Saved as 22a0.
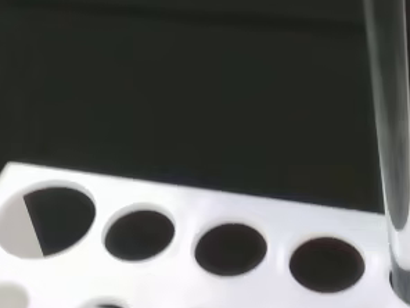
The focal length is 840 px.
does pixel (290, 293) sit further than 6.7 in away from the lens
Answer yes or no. yes
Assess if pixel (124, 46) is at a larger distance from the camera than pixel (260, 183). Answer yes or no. yes
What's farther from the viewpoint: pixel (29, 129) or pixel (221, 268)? pixel (29, 129)
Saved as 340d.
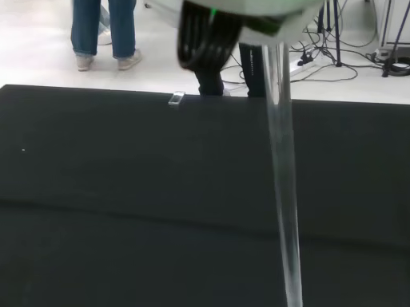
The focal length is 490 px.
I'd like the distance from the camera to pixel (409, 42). roughly 106.9 in
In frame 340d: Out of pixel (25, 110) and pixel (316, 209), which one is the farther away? pixel (25, 110)
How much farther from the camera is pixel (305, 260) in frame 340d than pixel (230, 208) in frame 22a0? 10.3 in
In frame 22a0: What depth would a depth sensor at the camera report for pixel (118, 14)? roughly 19.3 in
